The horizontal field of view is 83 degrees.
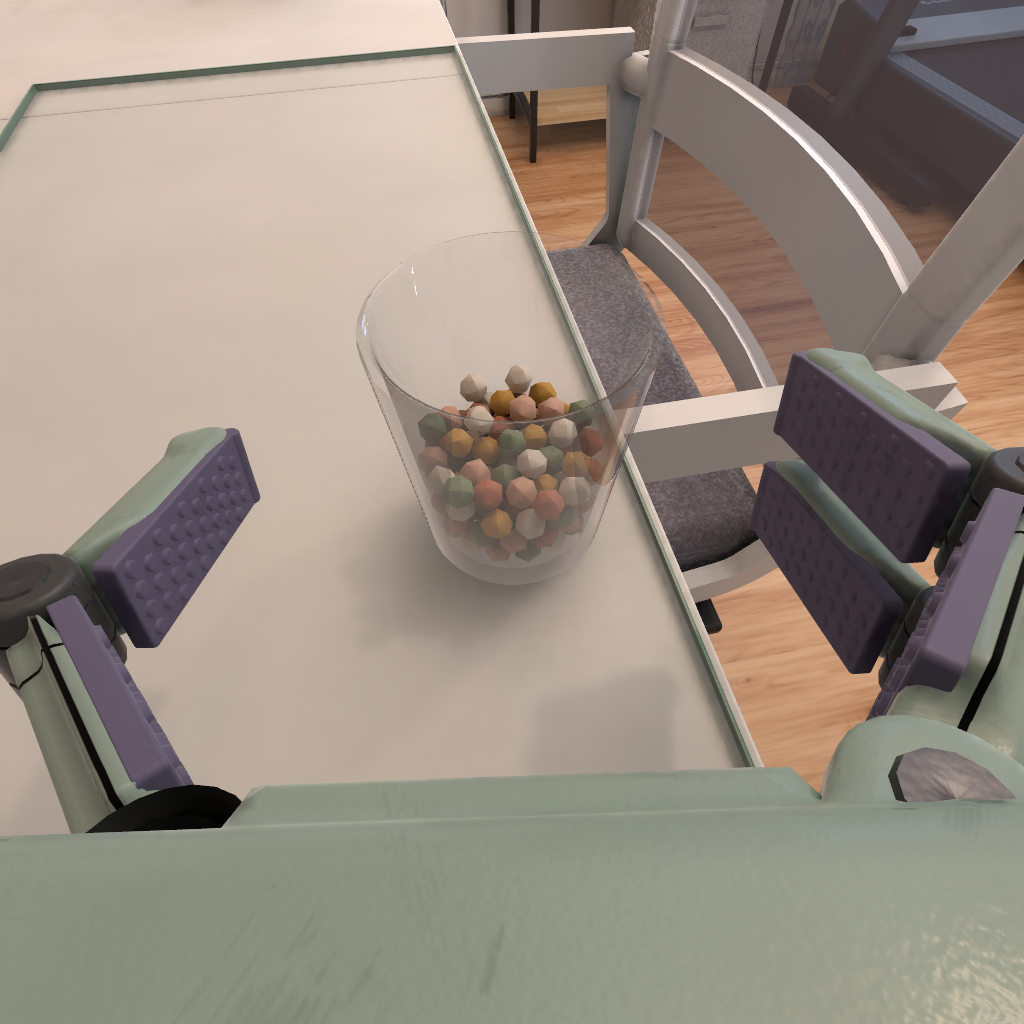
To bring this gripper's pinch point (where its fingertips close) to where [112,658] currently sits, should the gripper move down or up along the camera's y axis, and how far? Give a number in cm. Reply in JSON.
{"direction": "down", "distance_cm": 3.2}

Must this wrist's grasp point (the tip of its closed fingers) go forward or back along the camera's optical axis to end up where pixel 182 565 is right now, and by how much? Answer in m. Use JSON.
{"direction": "back", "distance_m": 0.026}

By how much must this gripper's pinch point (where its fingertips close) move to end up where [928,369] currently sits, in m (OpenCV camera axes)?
(0.220, -0.063, 0.172)

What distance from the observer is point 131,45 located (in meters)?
0.439

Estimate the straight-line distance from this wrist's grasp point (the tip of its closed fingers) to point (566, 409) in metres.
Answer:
0.050

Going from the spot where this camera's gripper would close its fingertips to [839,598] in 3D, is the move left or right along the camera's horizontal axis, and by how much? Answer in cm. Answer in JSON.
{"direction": "right", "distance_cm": 6.1}

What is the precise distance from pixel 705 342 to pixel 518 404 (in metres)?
1.322

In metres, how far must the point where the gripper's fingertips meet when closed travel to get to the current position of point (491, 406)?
0.045

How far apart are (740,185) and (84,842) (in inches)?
24.49

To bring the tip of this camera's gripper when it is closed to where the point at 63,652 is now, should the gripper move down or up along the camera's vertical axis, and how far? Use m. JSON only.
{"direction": "down", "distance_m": 0.030}

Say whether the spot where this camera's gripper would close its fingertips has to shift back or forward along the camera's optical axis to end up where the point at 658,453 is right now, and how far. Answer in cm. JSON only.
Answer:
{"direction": "forward", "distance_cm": 16.3}

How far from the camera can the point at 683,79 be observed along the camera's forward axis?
54.7cm

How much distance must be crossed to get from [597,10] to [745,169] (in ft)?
6.187

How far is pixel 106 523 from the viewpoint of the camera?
0.095 meters

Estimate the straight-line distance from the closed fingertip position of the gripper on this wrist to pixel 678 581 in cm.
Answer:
8.0

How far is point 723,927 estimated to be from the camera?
0.104ft

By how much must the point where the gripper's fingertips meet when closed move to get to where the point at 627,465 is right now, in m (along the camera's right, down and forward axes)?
(0.041, -0.004, 0.069)

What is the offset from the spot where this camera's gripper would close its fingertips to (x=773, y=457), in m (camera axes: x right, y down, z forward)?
(0.146, -0.018, 0.189)

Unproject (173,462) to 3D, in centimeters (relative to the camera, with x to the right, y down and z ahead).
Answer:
(-6.6, -1.0, 11.1)

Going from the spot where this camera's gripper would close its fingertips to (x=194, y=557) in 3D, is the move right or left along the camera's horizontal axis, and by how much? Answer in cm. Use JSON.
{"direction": "left", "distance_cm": 5.9}
